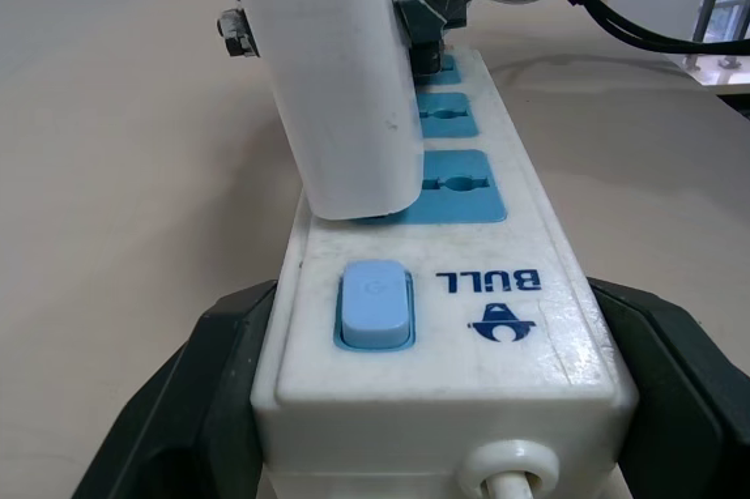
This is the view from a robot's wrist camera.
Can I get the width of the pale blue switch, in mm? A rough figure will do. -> approx. 11 mm
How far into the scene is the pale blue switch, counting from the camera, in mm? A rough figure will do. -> approx. 79 mm
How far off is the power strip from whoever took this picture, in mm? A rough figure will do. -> approx. 74 mm
